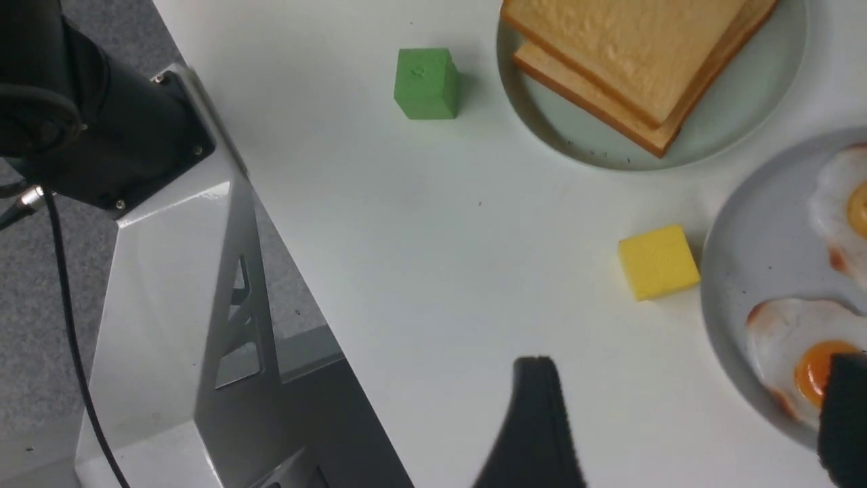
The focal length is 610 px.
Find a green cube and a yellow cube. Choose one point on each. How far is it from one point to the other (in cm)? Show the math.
Green cube: at (429, 76), depth ≈ 40.2 cm
Yellow cube: at (658, 261), depth ≈ 34.6 cm
Offset across the image ≈ 17.7 cm
Depth offset = 40.2 - 34.6 = 5.6 cm
Total distance = sqrt(offset across the image^2 + depth offset^2) = sqrt(17.7^2 + 5.6^2) = 18.6 cm
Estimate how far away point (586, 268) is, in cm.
38.9
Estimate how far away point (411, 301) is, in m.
0.412
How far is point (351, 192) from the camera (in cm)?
43.9
